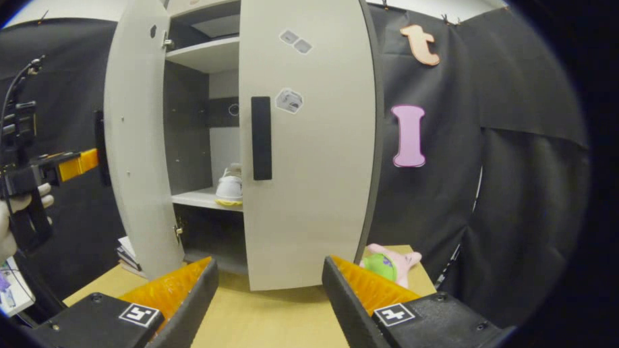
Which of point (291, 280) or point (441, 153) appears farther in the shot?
point (441, 153)

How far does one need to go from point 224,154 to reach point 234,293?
1.785ft

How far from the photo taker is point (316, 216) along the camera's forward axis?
406mm

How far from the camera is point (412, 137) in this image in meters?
0.889

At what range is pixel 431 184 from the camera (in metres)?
0.925

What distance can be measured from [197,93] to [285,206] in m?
0.528

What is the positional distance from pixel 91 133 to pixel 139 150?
1.695ft

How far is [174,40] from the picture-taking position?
1.310 ft

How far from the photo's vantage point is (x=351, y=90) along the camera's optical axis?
14.15 inches

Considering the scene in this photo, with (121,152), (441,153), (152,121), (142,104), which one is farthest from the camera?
(441,153)

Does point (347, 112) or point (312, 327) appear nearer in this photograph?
point (347, 112)

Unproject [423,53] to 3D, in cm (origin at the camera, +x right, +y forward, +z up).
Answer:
(60.5, 78.8, 65.7)

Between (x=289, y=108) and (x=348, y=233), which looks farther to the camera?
(x=348, y=233)

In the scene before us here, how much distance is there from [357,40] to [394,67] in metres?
0.638

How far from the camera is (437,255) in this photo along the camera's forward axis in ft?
3.288

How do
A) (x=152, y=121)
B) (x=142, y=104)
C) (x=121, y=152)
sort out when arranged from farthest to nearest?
1. (x=152, y=121)
2. (x=142, y=104)
3. (x=121, y=152)

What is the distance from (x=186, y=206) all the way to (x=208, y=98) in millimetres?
440

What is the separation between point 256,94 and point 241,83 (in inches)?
1.29

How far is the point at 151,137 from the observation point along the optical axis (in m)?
0.389

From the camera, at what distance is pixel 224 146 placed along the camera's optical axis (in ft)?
2.382

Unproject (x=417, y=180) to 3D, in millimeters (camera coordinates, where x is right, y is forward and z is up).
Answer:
(514, 929, -31)

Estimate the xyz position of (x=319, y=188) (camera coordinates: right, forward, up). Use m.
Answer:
(0.020, 0.393, -0.030)

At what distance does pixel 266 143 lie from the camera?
0.326 m
